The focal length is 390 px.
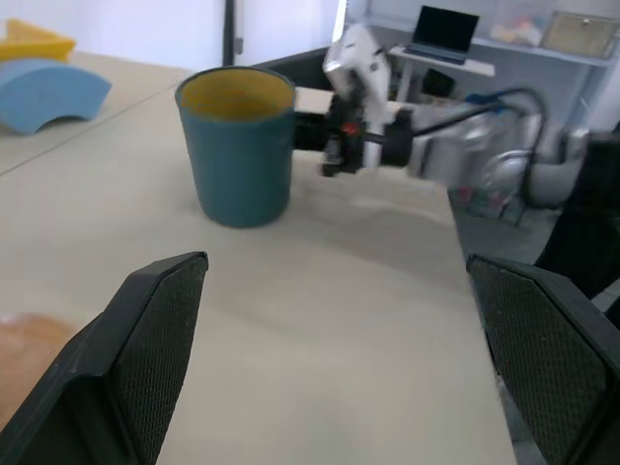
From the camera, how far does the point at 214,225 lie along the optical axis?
30.2 centimetres

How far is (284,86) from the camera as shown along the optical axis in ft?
0.96

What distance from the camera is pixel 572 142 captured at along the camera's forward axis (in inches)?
11.50

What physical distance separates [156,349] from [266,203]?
0.23 m

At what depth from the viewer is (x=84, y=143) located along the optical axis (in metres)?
0.40

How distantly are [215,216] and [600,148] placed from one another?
0.29m

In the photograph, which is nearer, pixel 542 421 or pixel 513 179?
pixel 542 421

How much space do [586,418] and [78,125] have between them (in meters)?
0.50

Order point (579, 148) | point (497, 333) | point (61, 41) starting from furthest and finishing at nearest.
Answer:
1. point (61, 41)
2. point (579, 148)
3. point (497, 333)

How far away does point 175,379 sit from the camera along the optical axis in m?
0.08

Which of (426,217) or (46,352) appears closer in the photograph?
(46,352)

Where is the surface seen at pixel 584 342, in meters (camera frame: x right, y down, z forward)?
(0.044, 0.018, 0.062)

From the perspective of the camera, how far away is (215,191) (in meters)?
0.29

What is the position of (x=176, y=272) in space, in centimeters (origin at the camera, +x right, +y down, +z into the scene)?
(-2.8, 0.9, 8.2)

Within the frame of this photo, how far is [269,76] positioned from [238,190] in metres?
0.09

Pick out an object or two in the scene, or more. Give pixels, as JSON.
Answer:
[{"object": "mug", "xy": [237, 144]}]

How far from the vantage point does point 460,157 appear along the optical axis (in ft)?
1.03

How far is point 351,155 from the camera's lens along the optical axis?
327 mm
